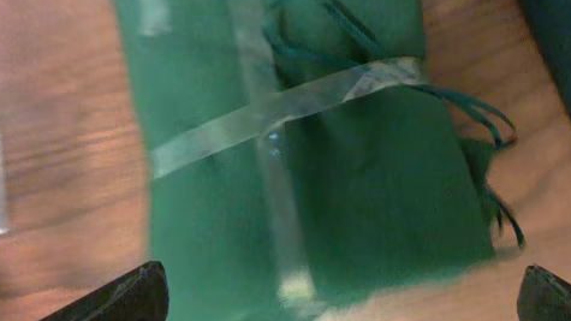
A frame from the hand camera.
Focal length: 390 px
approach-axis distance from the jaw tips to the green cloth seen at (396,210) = 5 cm
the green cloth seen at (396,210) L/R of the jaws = Right
